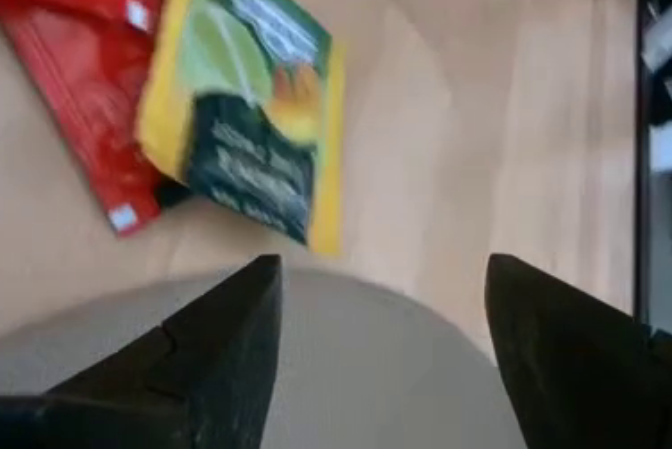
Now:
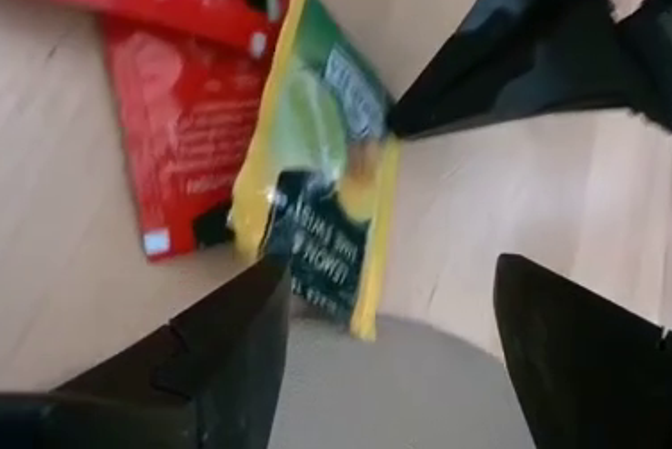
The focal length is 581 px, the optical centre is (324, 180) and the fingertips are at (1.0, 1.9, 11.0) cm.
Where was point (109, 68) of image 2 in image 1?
[12, 42]
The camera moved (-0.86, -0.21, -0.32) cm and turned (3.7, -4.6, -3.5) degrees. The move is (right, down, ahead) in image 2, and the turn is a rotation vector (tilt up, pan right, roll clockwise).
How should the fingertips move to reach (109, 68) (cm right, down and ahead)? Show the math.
In image 1: (12, 42)
Lens distortion: too large to triangulate
Depth: about 12.5 cm
Right of the camera = (x - centre x) * depth / focal length = (109 - 324) * 12.5 / 581 = -4.6 cm
Down from the camera = (y - centre y) * depth / focal length = (68 - 180) * 12.5 / 581 = -2.4 cm
From the fingertips = (right, down, depth) - fingertips = (-4.6, -2.4, 12.5) - (1.0, 1.9, 11.0) = (-5.6, -4.3, 1.5) cm
Between the fingers? no
